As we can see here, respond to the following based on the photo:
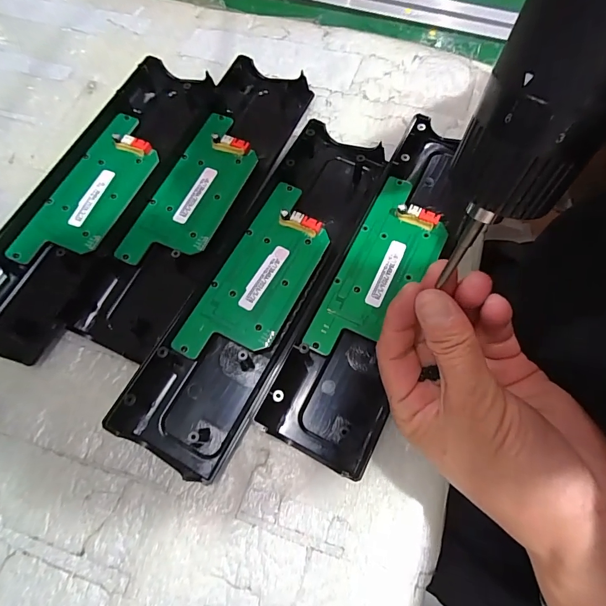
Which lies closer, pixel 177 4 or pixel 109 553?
pixel 109 553

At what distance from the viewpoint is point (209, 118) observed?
0.297 metres

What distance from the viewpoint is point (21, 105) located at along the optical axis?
318 mm

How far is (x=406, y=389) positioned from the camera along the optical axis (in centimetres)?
18.0

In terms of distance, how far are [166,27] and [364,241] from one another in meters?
0.286

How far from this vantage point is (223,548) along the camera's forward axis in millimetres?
203

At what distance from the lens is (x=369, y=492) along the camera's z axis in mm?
209

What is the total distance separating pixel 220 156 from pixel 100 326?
148mm

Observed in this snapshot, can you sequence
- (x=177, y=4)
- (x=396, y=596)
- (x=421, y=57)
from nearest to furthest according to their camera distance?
(x=396, y=596) → (x=421, y=57) → (x=177, y=4)

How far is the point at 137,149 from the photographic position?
0.926 feet

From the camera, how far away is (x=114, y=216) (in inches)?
10.41

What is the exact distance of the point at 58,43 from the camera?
13.40 inches

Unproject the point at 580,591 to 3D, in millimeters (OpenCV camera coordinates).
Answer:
(103, 107, 140)

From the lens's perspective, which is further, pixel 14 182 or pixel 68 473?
pixel 14 182

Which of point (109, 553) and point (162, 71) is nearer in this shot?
point (109, 553)

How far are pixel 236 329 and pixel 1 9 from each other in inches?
16.11

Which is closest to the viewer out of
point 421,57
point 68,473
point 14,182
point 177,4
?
point 68,473

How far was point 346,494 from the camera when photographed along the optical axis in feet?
0.685

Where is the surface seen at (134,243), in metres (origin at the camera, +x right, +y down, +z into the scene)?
(-0.115, -0.041, 0.257)

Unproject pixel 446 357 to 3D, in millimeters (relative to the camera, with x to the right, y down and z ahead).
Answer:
(59, 22, 155)

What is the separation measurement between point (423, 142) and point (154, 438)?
0.906 ft

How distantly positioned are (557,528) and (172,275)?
0.237 metres

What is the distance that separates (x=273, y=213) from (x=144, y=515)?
0.201 meters
